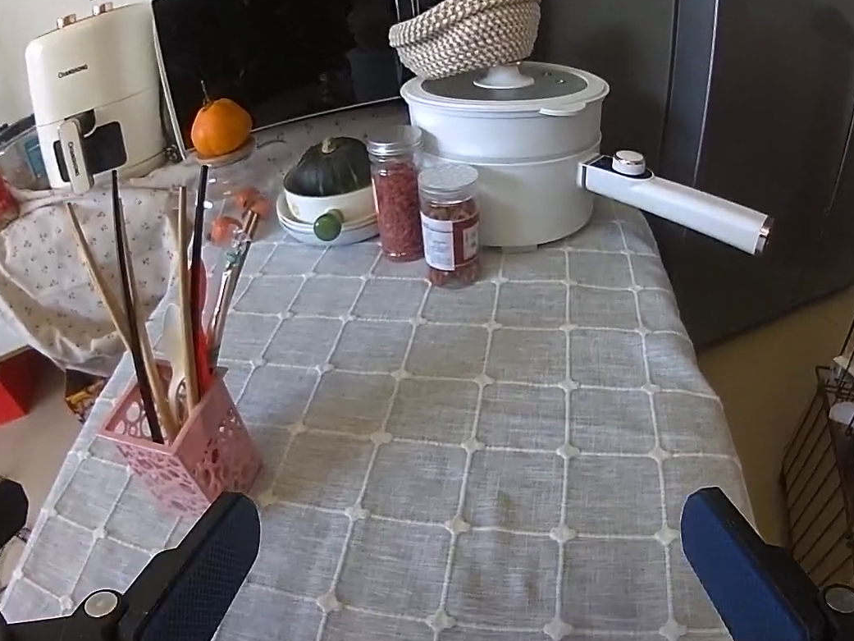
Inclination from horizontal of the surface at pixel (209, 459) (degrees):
86°
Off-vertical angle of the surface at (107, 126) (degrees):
0°
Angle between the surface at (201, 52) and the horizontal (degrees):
88°
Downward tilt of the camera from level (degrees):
39°
